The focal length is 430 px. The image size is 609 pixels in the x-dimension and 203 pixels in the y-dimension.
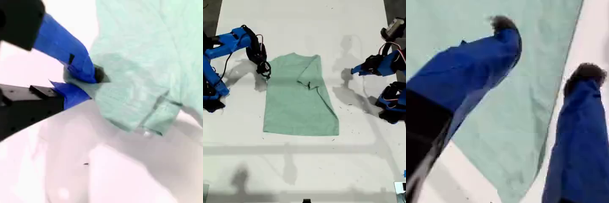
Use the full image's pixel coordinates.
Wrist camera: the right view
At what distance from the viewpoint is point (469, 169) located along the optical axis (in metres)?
0.397

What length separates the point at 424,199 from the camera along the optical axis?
0.448 m

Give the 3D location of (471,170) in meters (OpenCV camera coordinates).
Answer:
(-0.032, 0.062, 0.395)

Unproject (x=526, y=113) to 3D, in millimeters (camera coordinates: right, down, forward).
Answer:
(14, 10, 339)

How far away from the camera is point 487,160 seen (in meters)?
0.378

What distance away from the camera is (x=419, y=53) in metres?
0.417

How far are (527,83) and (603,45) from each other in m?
0.073

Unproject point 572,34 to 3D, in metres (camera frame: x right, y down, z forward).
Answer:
(0.045, -0.046, 0.299)

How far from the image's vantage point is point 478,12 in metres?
0.356

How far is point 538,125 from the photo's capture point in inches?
13.06

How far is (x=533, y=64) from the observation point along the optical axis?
0.326 m

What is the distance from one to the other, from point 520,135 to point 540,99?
37mm

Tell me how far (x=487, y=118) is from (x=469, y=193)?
7.8cm

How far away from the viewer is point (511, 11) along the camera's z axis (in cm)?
33.2

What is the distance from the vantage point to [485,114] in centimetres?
37.1
